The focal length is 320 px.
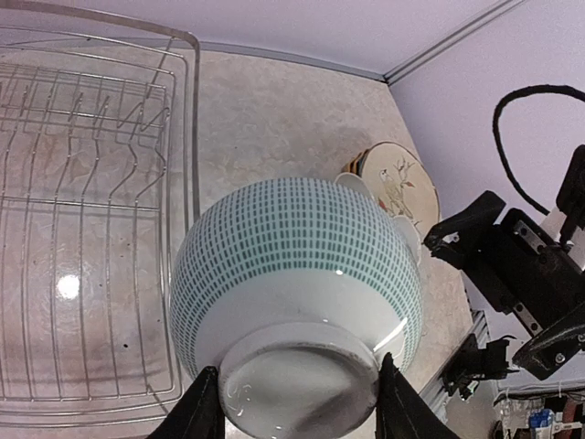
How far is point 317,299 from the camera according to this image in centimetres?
8.5

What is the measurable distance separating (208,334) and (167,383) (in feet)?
0.915

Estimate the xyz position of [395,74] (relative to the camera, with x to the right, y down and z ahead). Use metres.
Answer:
(0.298, -0.426, 0.849)

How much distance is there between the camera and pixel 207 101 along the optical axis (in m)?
0.443

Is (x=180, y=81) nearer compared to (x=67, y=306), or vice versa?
(x=67, y=306)

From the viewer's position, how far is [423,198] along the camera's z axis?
0.595 metres

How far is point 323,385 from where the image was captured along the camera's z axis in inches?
3.26

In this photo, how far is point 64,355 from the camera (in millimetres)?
247

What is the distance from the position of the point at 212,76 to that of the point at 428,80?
24.99 inches

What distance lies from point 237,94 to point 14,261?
0.392 meters

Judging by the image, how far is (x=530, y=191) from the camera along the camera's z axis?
648 mm

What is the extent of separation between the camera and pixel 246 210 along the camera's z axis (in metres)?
0.103

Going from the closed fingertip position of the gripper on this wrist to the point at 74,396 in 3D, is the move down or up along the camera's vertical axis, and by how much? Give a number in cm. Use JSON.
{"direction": "down", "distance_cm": 12.6}

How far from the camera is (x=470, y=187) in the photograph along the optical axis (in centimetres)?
77.5

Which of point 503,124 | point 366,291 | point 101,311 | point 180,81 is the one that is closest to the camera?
point 366,291

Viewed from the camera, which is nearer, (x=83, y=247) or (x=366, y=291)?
(x=366, y=291)

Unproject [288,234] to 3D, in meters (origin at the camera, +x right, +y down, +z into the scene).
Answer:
(-0.001, 0.004, 0.095)

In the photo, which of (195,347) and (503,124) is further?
(503,124)

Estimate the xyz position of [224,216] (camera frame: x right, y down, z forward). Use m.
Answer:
(-0.022, -0.001, 0.104)

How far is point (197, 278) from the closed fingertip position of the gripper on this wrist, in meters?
0.045

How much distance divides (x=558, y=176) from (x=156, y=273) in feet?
2.752

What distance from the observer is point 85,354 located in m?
0.261

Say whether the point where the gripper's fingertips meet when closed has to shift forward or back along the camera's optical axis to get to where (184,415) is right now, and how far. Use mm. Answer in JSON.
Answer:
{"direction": "back", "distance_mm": 29}

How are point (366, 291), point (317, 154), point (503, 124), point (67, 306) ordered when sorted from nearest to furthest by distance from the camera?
point (366, 291) < point (67, 306) < point (317, 154) < point (503, 124)

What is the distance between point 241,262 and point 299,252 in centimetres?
1.7

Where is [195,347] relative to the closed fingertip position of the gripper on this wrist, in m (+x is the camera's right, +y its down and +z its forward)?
(-0.033, -0.010, 0.001)

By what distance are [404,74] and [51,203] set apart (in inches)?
35.53
